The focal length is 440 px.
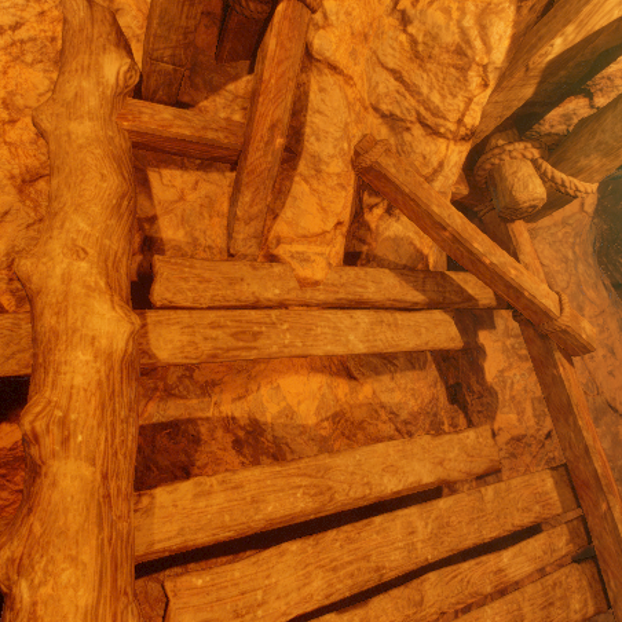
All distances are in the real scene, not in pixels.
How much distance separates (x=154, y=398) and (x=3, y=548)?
3.11 feet

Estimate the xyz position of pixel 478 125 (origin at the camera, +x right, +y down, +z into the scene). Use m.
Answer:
(1.10, -1.22, 2.73)

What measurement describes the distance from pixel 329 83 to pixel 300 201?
625 mm

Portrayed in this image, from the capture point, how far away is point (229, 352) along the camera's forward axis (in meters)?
2.09

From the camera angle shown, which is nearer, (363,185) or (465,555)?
(363,185)

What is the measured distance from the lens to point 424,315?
271cm

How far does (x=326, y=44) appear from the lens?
6.61 ft

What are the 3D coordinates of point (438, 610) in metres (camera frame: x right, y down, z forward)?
(0.59, 1.35, 2.15)

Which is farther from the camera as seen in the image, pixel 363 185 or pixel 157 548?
pixel 363 185

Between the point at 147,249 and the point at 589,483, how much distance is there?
277 centimetres

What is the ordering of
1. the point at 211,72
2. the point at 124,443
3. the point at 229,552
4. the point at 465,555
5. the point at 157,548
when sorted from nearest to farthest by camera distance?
the point at 124,443 → the point at 157,548 → the point at 211,72 → the point at 229,552 → the point at 465,555

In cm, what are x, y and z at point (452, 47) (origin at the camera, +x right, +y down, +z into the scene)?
(79, -148, 229)

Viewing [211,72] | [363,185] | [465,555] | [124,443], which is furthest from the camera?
[465,555]

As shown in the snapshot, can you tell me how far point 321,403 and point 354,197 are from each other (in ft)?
3.95

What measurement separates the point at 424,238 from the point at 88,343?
209 cm

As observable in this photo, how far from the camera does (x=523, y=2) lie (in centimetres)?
210

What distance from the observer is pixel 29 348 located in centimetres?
175

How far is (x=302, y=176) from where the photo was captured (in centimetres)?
235

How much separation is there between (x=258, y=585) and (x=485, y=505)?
4.21 feet

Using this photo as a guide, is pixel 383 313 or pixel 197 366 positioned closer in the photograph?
pixel 197 366

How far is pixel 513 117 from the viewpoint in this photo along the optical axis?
2.94 m

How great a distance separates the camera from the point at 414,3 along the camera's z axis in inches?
85.3

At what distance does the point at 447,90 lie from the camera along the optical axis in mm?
2465
